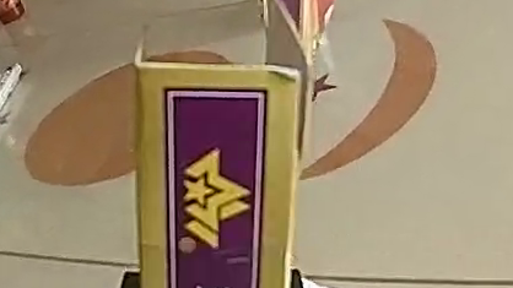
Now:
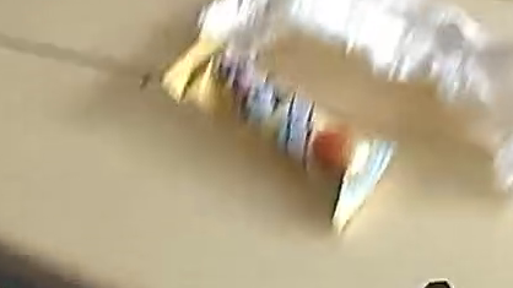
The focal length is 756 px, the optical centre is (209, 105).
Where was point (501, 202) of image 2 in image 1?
out of view
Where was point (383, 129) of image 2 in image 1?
out of view
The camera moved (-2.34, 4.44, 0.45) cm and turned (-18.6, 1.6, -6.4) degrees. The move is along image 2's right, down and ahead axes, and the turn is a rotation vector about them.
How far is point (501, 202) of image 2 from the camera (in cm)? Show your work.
Same point in image 1: out of view, so can't triangulate
Estimated depth ≈ 29.6 cm
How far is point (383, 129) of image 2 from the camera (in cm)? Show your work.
Same point in image 1: out of view, so can't triangulate
Estimated depth ≈ 33.9 cm
